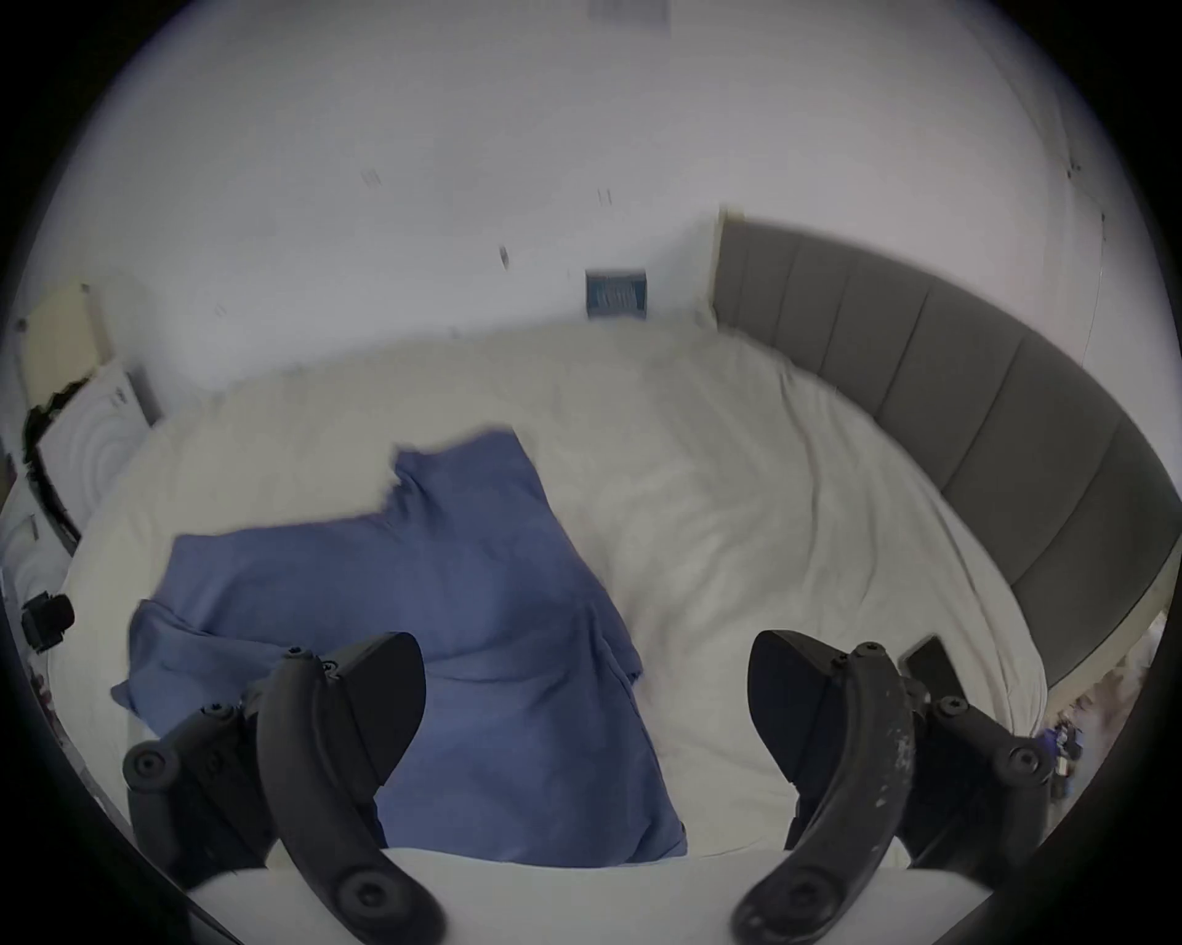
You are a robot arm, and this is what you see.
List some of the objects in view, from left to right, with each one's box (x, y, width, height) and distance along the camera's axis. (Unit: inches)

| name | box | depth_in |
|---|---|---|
| white bed sheet | [49, 319, 997, 536] | 14.8 |
| wall socket | [586, 270, 61, 49] | 35.8 |

